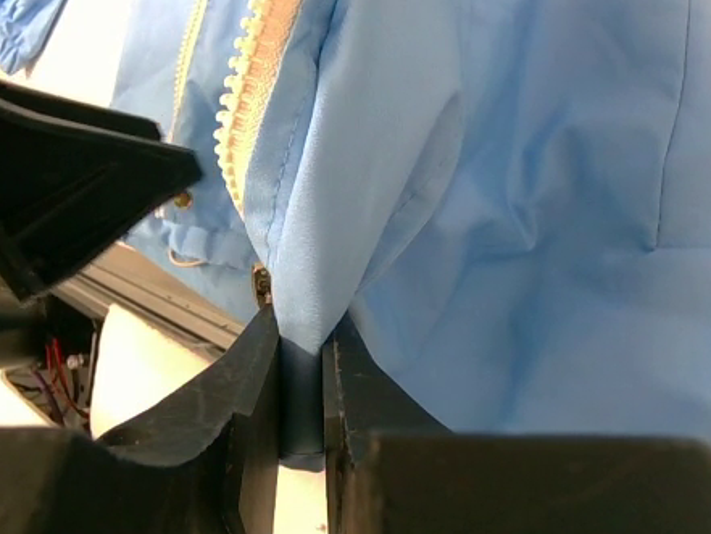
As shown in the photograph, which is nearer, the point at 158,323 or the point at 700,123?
the point at 700,123

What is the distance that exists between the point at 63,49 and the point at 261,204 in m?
0.507

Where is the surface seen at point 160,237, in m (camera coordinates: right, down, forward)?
(-0.112, -0.017, 0.359)

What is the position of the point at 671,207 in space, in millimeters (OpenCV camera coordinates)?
(97, -18, 197)

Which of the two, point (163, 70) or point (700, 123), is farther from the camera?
point (163, 70)

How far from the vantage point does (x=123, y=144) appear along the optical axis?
0.748 feet

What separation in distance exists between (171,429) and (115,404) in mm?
391

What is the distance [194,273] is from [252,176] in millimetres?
244

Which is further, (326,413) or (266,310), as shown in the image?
(266,310)

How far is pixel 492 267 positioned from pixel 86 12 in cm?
43.6

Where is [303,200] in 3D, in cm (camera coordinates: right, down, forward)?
(-0.9, -1.2, 11.3)

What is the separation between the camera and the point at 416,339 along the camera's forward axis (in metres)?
0.247

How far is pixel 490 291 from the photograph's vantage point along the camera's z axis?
23.3 centimetres

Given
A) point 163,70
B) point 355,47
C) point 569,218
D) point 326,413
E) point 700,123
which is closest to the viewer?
point 326,413

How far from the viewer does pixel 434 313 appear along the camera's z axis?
0.244 meters

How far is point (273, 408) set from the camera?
115 mm

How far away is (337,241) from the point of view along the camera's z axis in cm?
11.8

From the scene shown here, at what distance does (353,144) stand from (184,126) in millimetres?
247

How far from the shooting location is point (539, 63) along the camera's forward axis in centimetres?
21.8

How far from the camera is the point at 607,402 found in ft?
0.703

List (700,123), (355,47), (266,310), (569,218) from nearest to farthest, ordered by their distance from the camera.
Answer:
(355,47) < (266,310) < (700,123) < (569,218)

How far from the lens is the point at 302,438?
12.2cm

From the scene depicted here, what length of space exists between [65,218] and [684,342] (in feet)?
0.692
